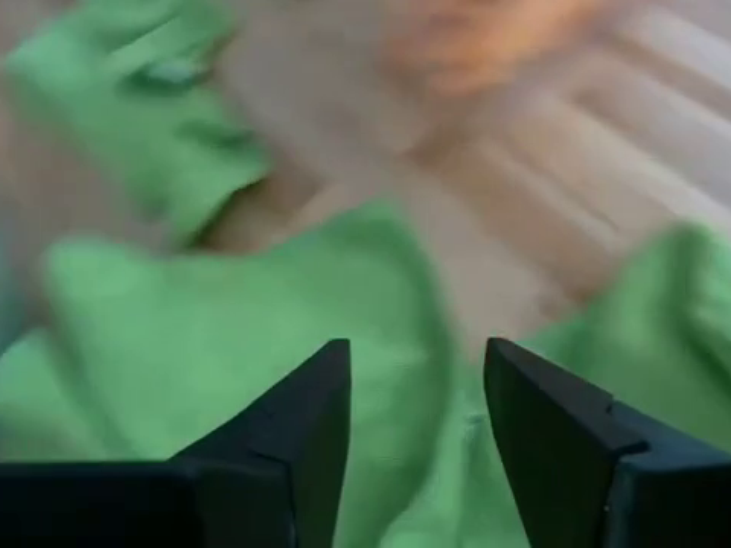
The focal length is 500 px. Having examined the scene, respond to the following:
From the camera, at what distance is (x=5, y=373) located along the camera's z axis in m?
0.21

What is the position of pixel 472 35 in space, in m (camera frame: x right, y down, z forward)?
(0.070, -0.155, 0.320)

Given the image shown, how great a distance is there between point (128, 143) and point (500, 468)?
0.27m

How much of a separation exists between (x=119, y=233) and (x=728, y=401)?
0.34 metres

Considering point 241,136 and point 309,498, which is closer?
point 309,498

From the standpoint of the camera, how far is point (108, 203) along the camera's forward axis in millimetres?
342

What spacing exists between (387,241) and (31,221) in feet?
0.86

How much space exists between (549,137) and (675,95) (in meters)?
0.07

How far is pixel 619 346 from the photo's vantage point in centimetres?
21.3

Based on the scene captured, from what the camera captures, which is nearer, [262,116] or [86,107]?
[86,107]

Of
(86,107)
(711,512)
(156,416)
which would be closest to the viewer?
(711,512)

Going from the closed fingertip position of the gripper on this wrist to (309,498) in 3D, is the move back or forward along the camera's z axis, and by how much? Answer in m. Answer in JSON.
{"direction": "back", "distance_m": 0.041}

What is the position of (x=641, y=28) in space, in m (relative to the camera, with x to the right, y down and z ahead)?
(0.170, -0.151, 0.298)

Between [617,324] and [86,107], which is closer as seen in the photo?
[617,324]

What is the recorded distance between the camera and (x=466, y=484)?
8.84 inches

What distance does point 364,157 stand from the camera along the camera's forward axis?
30.9 centimetres

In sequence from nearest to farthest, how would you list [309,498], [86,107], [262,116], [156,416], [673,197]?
[309,498] → [156,416] → [673,197] → [86,107] → [262,116]

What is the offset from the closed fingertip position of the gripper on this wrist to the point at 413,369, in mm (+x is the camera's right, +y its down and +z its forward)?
(11, 29, 140)

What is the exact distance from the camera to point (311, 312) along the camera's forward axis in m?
0.27

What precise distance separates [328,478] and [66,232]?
33.5 cm

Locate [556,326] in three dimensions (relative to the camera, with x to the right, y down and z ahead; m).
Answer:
(0.094, 0.026, 0.240)

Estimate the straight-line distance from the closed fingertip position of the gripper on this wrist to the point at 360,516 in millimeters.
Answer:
145

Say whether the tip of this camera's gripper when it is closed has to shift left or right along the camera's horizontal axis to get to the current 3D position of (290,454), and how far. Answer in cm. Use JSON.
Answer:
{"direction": "left", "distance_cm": 2.2}

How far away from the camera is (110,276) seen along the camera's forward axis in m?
0.25

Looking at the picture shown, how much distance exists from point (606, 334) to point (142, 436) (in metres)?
0.21

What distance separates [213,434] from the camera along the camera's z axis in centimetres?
6.5

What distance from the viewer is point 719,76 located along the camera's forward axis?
0.28 meters
